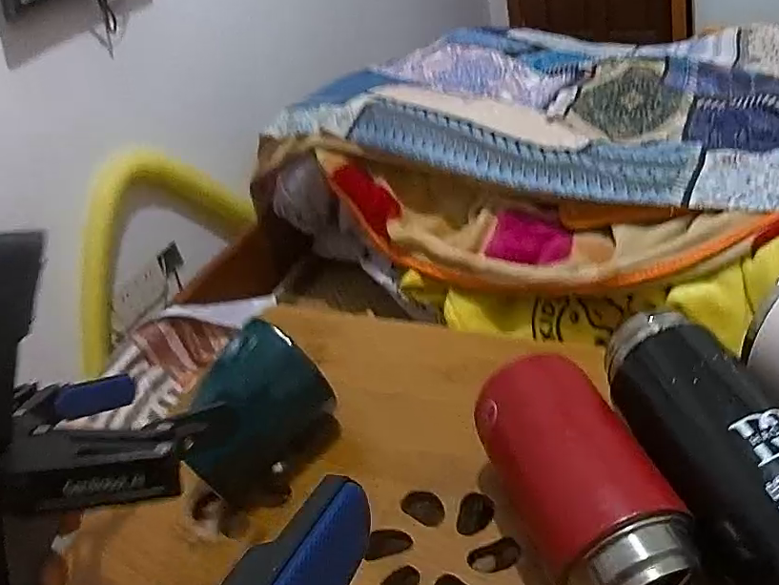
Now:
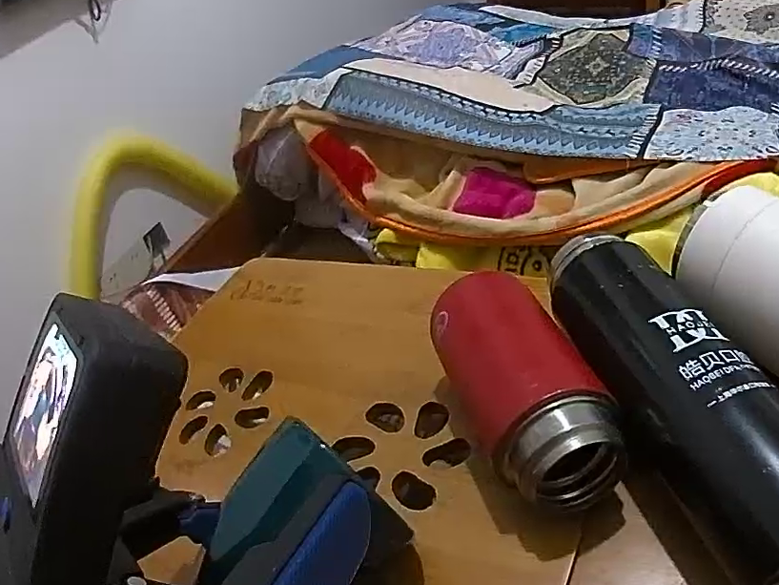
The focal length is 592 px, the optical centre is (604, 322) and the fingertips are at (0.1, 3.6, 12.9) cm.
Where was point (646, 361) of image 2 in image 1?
[725, 469]
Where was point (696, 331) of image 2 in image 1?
out of view
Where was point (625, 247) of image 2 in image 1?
[695, 333]
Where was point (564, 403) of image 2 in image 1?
[642, 525]
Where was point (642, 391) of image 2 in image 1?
[718, 501]
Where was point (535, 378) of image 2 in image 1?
[608, 496]
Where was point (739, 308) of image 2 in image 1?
out of view
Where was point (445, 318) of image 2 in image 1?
[495, 409]
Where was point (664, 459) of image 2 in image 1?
[744, 580]
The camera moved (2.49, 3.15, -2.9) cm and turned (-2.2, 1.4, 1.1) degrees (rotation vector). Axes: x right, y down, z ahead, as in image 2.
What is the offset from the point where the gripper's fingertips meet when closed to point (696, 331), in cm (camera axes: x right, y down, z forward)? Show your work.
In image 1: out of view, so can't triangulate
Depth by eye ~ 24.9 cm
Right of the camera = (x - centre x) * depth / focal length = (696 - 604) * 24.9 / 592 = 3.9 cm
Down from the camera = (y - centre y) * depth / focal length = (331 - 322) * 24.9 / 592 = 0.4 cm
Offset = (right, down, depth) - fingertips = (3.9, 0.4, 24.9) - (0.1, 3.6, 12.9) = (3.8, -3.2, 12.0) cm
Would closing now pinch that exact spot? no
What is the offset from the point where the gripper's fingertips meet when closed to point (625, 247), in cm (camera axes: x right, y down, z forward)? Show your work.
In image 1: (695, 333)
Lens distortion: small
With the camera's turn undone = (695, 333) rotated by (2.2, -1.4, -1.1) degrees = (680, 309)
Shift in y = 309 - 247 = 62 px
Pixels from centre = 309 - 322 = -13 px
Depth = (focal length * move down - pixels from centre * move ahead) / shift = (592 * 3.15 - (-13) * (-2.9)) / 62 = (1864.8 - 37.7) / 62 = 1827.1 / 62 = 29.5 cm
Right of the camera = (x - centre x) * depth / focal length = (625 - 604) * 29.5 / 592 = 1.0 cm
Down from the camera = (y - centre y) * depth / focal length = (247 - 322) * 29.5 / 592 = -3.7 cm
Offset = (right, down, depth) - fingertips = (1.0, -3.7, 29.5) - (0.1, 3.6, 12.9) = (0.9, -7.3, 16.6) cm
Would closing now pinch that exact spot? no
